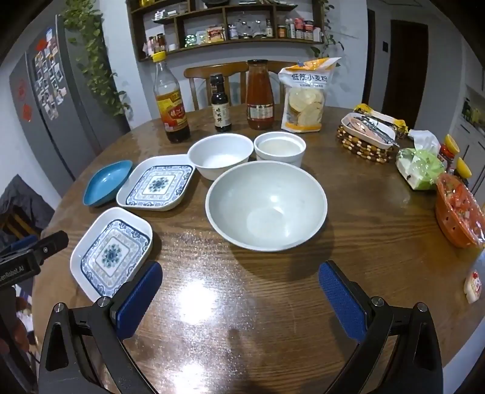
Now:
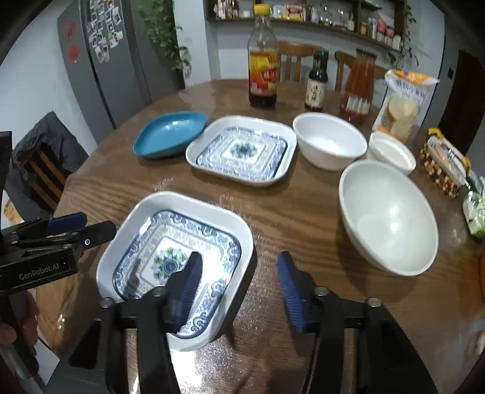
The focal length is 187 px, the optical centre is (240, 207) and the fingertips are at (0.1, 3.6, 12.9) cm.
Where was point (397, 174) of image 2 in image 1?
[277, 164]
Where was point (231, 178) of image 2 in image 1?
[146, 208]
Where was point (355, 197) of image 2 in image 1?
[236, 198]
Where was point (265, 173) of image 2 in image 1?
[172, 199]
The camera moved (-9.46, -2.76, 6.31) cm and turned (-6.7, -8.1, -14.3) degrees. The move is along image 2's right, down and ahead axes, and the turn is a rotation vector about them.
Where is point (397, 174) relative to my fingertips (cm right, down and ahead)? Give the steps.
Same point in image 1: (277, 164)
Lens distortion: too large to triangulate
Depth by eye: about 17.3 cm
Right of the camera: about 19.9 cm
Down from the camera: about -4.3 cm
Offset = (right, down, depth) - fingertips = (19.9, -4.3, 17.3) - (0.1, 3.6, 12.9) = (19.8, -7.9, 4.4) cm
Between the fingers? no
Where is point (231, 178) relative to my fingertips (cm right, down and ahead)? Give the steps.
Same point in image 1: (146, 208)
Lens distortion: too large to triangulate
Depth by eye: about 23.6 cm
Right of the camera: about -1.2 cm
Down from the camera: about -3.8 cm
Offset = (right, down, depth) - fingertips = (-1.2, -3.8, 23.6) - (0.1, 3.6, 12.9) = (-1.3, -7.4, 10.7) cm
Between the fingers? no
